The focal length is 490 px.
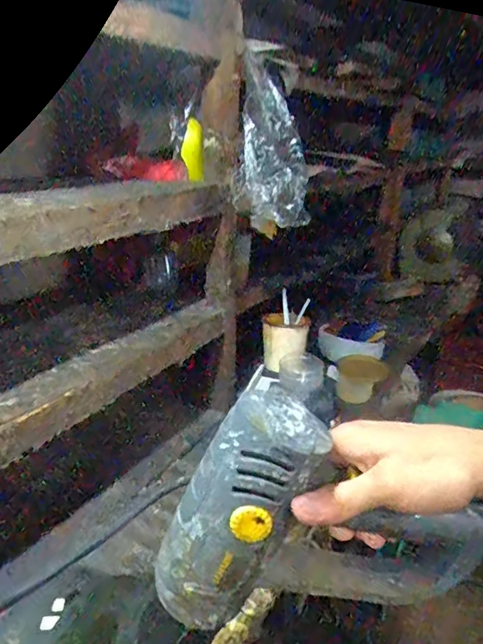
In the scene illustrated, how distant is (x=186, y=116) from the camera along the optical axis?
0.724 metres

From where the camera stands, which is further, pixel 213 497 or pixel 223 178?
pixel 223 178

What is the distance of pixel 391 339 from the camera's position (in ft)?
3.383

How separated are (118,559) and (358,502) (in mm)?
382

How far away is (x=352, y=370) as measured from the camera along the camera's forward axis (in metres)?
1.045

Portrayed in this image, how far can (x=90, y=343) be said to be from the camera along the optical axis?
654mm

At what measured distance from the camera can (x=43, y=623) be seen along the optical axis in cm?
48.4

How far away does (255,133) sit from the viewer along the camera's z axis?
2.283ft

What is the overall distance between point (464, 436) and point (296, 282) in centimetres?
65.4

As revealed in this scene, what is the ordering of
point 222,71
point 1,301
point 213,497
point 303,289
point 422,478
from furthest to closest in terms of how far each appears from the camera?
point 303,289, point 222,71, point 1,301, point 213,497, point 422,478

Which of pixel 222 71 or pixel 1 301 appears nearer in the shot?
pixel 1 301

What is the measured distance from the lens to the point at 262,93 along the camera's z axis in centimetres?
76.1

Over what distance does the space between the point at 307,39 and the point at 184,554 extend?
76.1 cm

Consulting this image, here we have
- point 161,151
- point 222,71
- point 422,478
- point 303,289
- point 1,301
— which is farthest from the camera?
point 303,289

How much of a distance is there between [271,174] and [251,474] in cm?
50.0

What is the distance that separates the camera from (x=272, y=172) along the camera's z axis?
2.288 feet

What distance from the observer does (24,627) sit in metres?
0.497

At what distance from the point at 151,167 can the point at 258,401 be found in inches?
22.65

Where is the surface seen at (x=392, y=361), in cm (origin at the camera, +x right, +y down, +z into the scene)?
(34.4, 8.9, 111.4)

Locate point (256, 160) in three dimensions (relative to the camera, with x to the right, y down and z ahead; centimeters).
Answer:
(2.1, -23.3, 70.2)

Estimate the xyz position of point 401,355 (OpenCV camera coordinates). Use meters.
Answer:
(0.350, 0.074, 1.070)

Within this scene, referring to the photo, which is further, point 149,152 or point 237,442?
point 149,152
